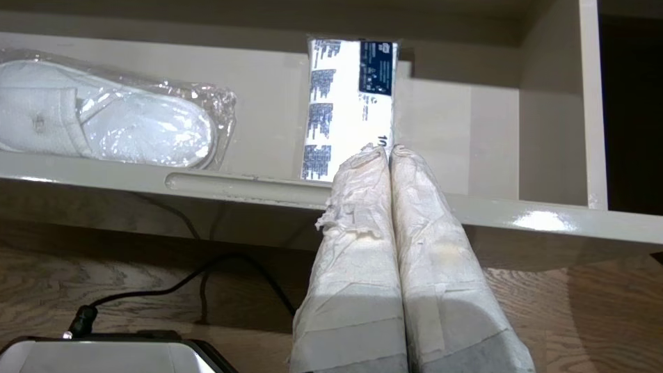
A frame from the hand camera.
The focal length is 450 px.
(1) Distance of the tissue pack located at (350, 104) from the lens? Roughly is fine.
Solution: Roughly 19 inches
(2) distance the tissue pack located at (350, 104) and the spot at pixel (250, 368)
Roughly is fine.
Solution: Roughly 22 inches
(3) Range to the spot at pixel (121, 353)? Roughly is fine.
Solution: Roughly 23 inches
